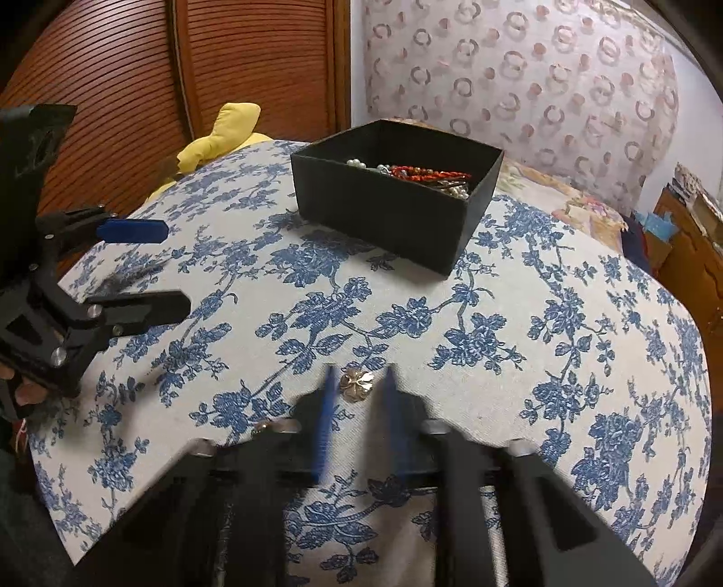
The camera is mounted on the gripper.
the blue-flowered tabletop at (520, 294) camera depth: 16.4 cm.
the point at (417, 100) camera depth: 162.4 cm.
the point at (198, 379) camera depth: 13.0 cm.
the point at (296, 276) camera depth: 17.6 cm.
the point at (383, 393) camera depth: 12.6 cm.
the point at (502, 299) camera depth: 16.1 cm.
